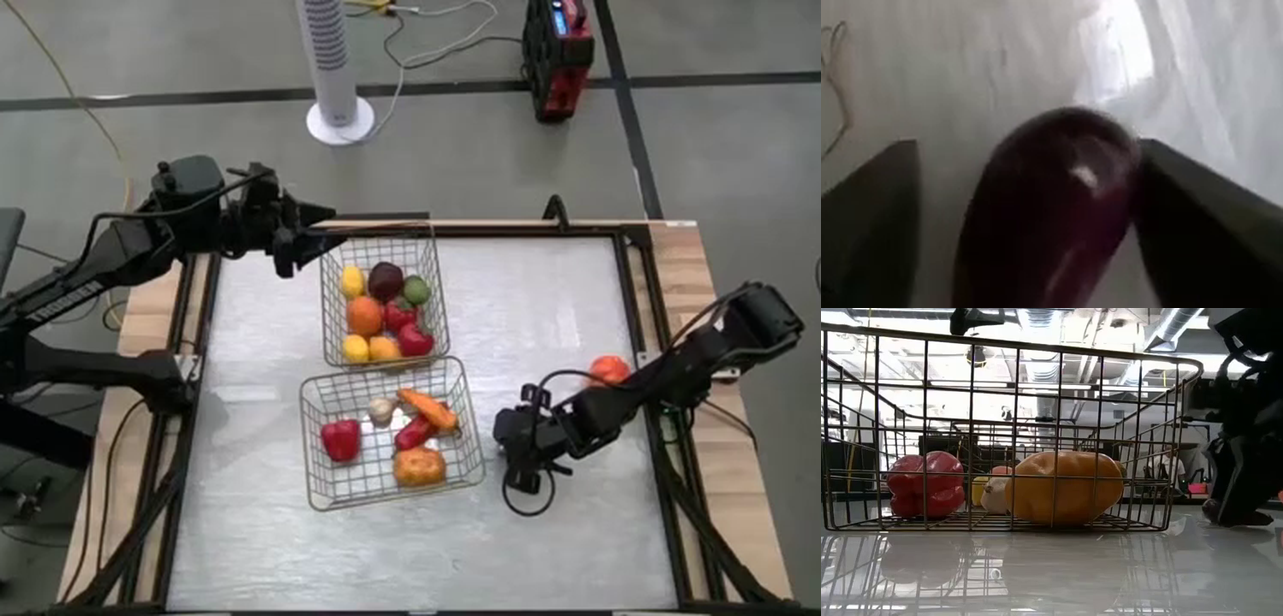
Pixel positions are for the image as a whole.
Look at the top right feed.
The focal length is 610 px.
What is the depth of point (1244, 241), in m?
0.069
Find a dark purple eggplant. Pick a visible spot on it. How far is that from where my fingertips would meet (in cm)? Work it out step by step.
Where the fingertips would meet: at (1029, 171), depth ≈ 10.9 cm
Dark purple eggplant: at (1040, 232), depth ≈ 9.4 cm
Ahead = object depth − fingertip depth = 9.4 − 10.9 = -1.5 cm
Right of the fingertips ≈ 0.0 cm
Down from the fingertips ≈ 0.7 cm
Straight-line distance = √(ahead² + right² + down²) = √((-1.5)² + 0.0² + 0.7²) = 1.7 cm
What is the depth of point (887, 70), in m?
0.118
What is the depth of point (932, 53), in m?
0.118
